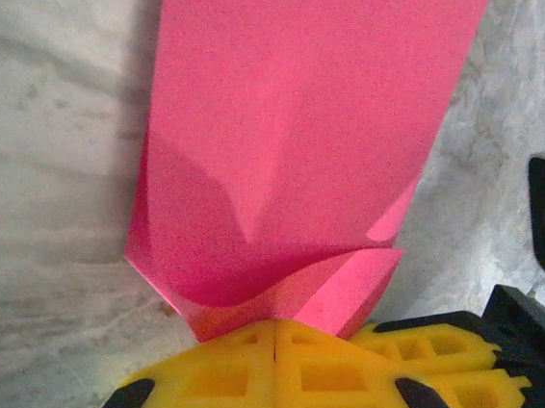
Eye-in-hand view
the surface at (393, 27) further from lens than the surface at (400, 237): No.
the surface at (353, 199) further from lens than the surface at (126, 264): Yes.
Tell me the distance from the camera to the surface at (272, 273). 8.8cm.
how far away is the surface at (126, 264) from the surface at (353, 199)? 6.1cm.
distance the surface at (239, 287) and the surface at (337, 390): 2.8cm.
